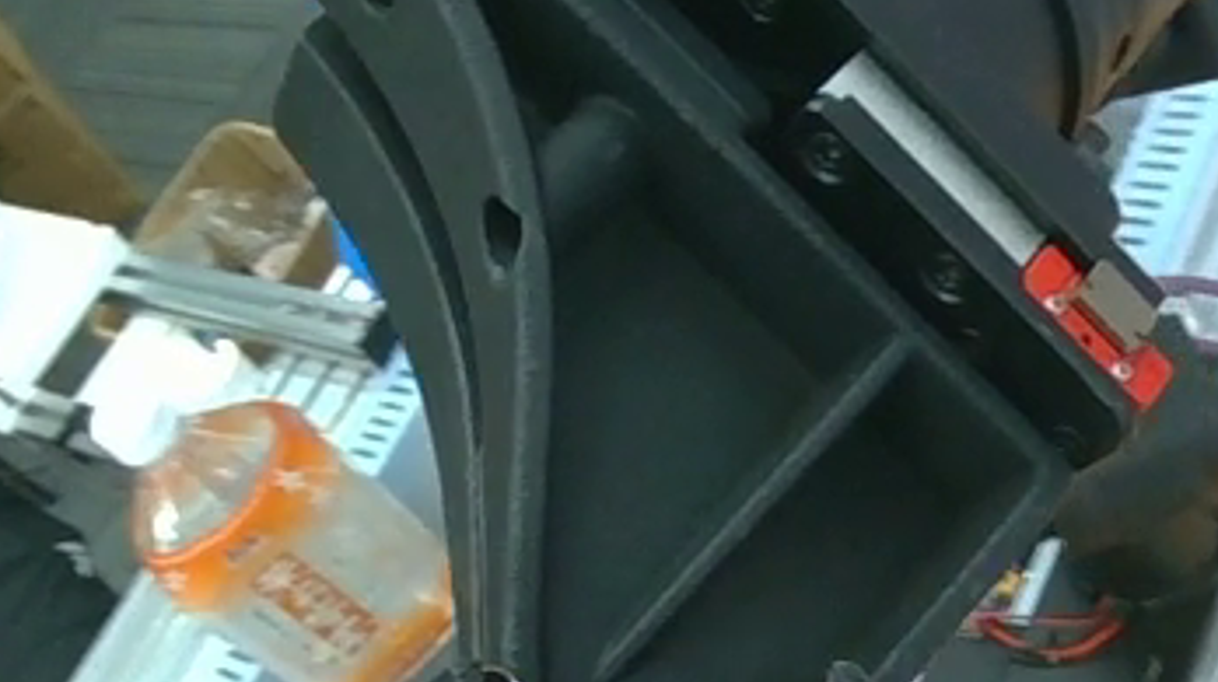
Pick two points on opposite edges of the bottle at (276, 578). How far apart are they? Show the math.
Actual size ≈ 9.3 cm
Endpoints: (226, 634), (370, 477)
Size in the image = √((370 - 226)² + (634 - 477)²) = 213 px
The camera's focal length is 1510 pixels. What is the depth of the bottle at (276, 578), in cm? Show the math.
Distance = focal length × actual size / size in the image = 1510 × 9.3 / 213 = 65.9 cm
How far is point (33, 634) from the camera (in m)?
0.929
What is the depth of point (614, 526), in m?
0.157
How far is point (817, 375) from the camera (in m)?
0.171
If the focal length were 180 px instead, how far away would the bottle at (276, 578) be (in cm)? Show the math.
Distance = focal length × actual size / size in the image = 180 × 9.3 / 213 = 7.9 cm
